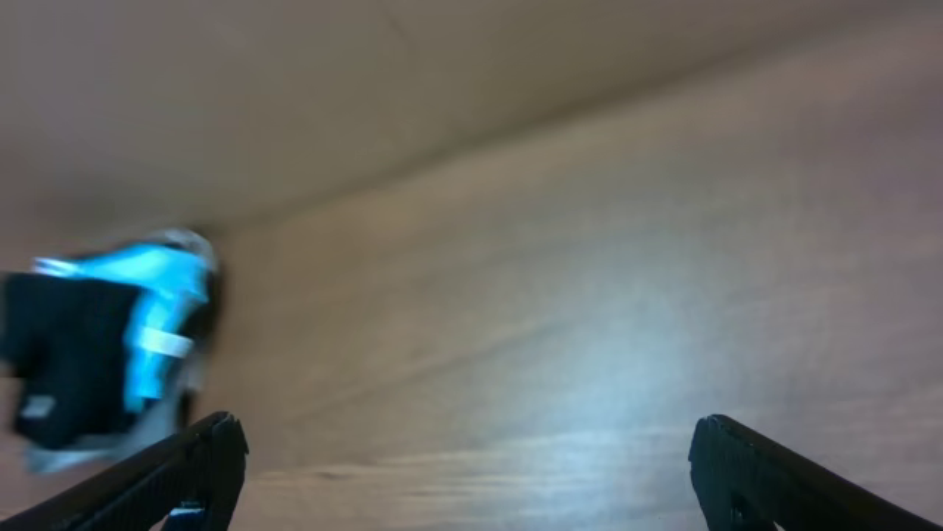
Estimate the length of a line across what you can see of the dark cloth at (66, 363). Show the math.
True size: about 20.6 cm
Edges: (61, 446), (73, 280)
Apparent size = sqrt((73 - 61)^2 + (446 - 280)^2) = 166 px
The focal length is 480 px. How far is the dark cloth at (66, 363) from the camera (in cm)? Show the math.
Distance = focal length * true size / apparent size = 480 * 20.6 / 166 = 59.6 cm
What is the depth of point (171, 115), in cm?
52.8
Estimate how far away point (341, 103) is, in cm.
55.5
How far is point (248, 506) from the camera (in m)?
0.600
